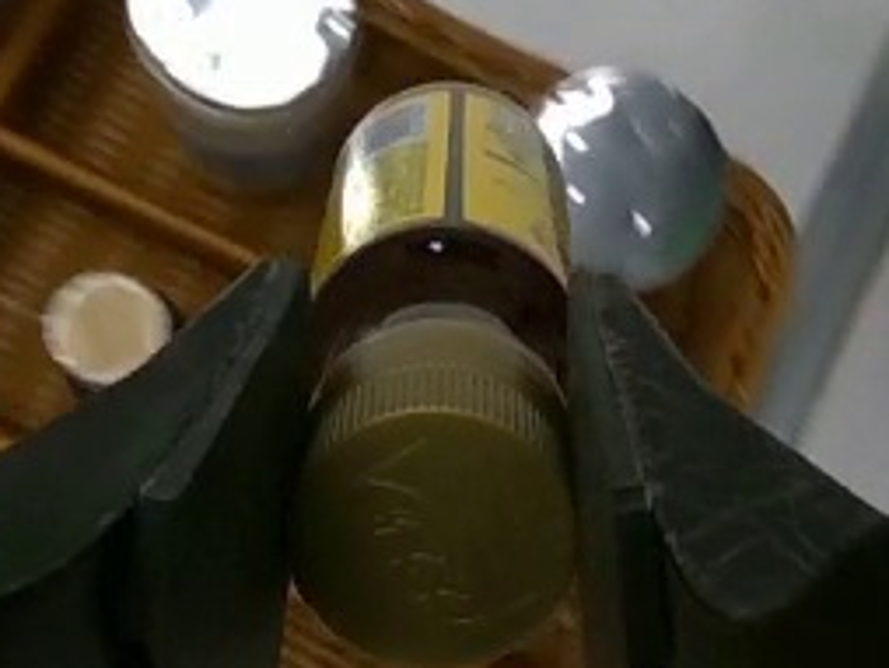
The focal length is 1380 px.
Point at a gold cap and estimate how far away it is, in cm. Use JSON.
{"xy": [432, 536], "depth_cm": 11.6}
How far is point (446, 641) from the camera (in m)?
0.120
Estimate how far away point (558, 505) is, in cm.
11.7
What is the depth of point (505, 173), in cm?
16.3
